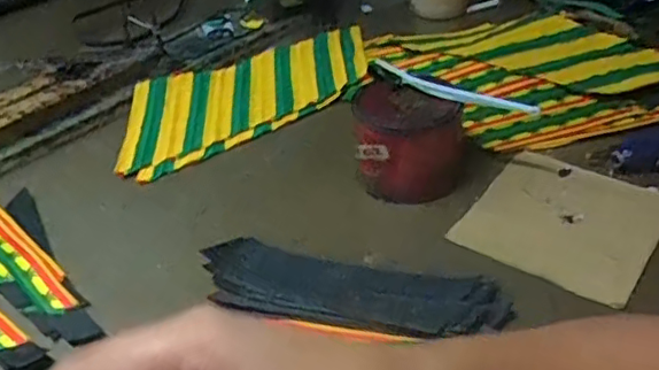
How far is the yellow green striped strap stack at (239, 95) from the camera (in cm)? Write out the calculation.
Edges: (120, 148), (364, 45)
Physical span: about 33.0 cm
Apparent span = sqrt((364 - 120)^2 + (148 - 45)^2) = 265 px
Focal length: about 660 px
Distance from the camera = focal length * physical span / apparent span = 660 * 33.0 / 265 = 82.2 cm
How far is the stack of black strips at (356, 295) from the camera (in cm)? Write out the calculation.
Edges: (205, 267), (514, 319)
Physical span: about 25.4 cm
Apparent span = sqrt((514 - 205)^2 + (319 - 267)^2) = 313 px
Distance from the camera = focal length * physical span / apparent span = 660 * 25.4 / 313 = 53.6 cm
